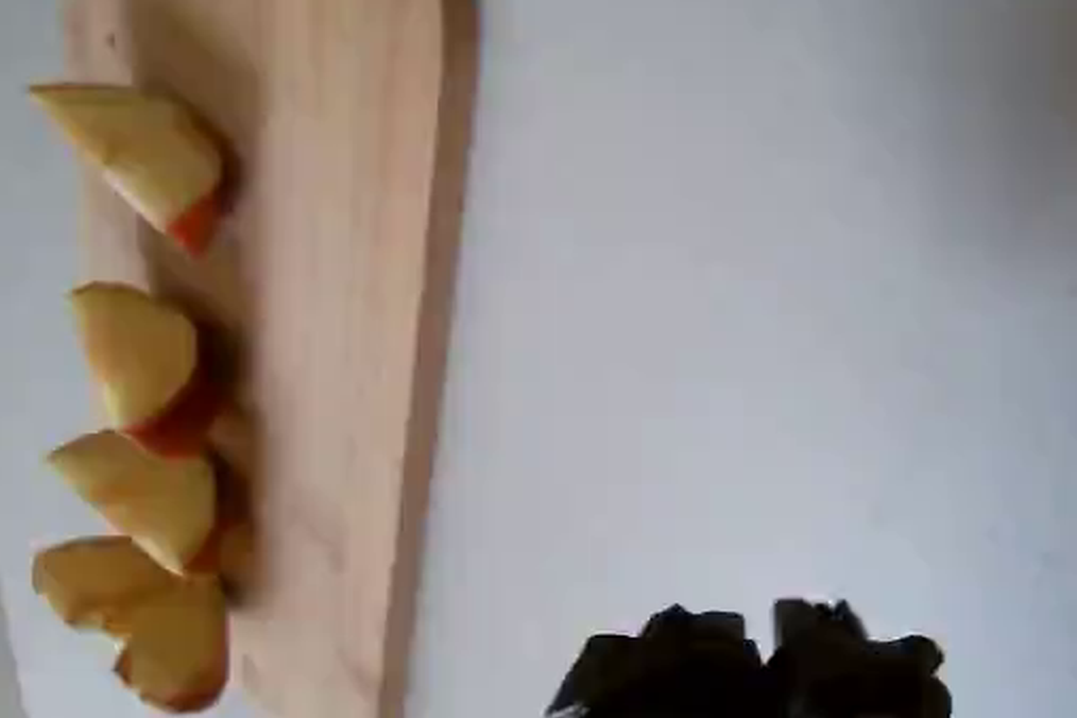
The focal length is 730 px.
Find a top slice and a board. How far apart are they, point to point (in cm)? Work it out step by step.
Top slice: pixel (134, 145), depth ≈ 18.1 cm
Board: pixel (355, 196), depth ≈ 16.7 cm
Difference in the image plane ≈ 6.0 cm
Depth difference = 18.1 − 16.7 = 1.4 cm
Distance = √(difference in the image plane² + depth difference²) = √(6.0² + 1.4²) = 6.2 cm
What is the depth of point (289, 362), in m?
0.198
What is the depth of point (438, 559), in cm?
19.7
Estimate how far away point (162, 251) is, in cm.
22.0
